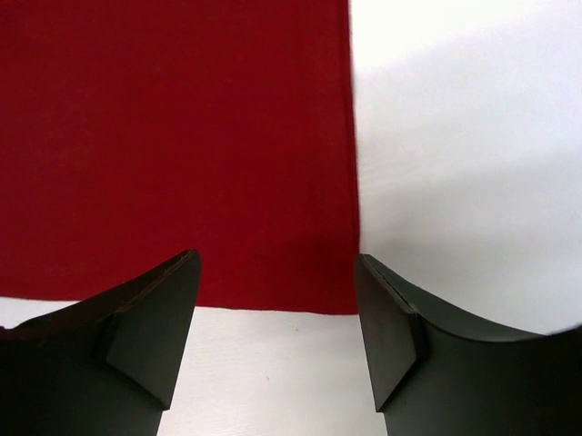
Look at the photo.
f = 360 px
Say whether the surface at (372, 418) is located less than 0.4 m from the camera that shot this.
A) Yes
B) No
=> A
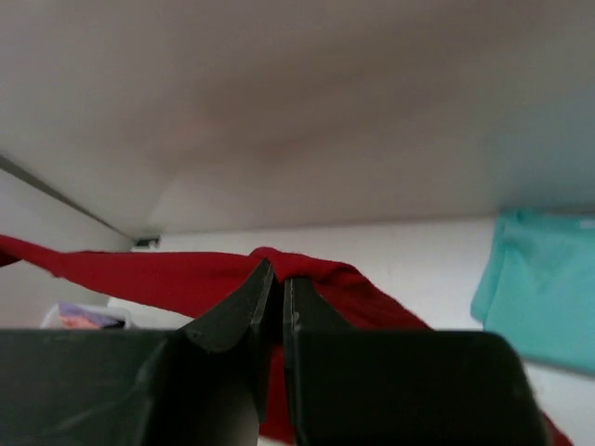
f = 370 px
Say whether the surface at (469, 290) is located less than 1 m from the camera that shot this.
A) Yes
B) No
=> A
